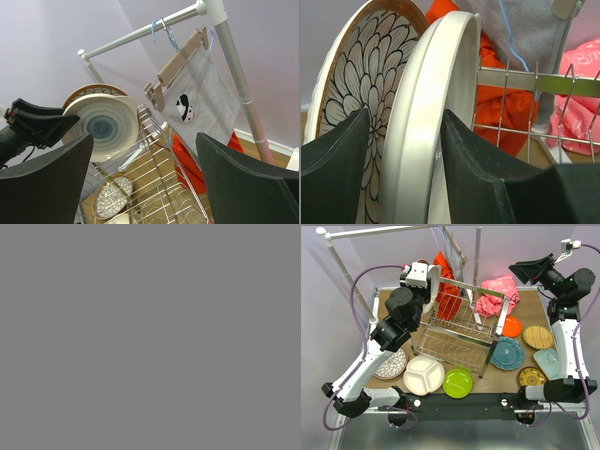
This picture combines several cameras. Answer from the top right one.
What's the left-right separation from the fingertips to the floral plate seen at 363,63? Roughly is fine. Reply in plain English. -> 3 cm left, roughly.
How far does the cream plate seen at 431,91 lie from the point of view of this shot? Roughly is fine. Reply in plain English. -> The depth is 12 cm.
How far forward of the tool tip is the floral plate seen at 363,63, along the tool axis? Roughly is fine. Reply in plain English. -> 6 cm more.
You're trying to reach the cream plate seen at 431,91. Move left or right? Reply in plain English. -> Right!
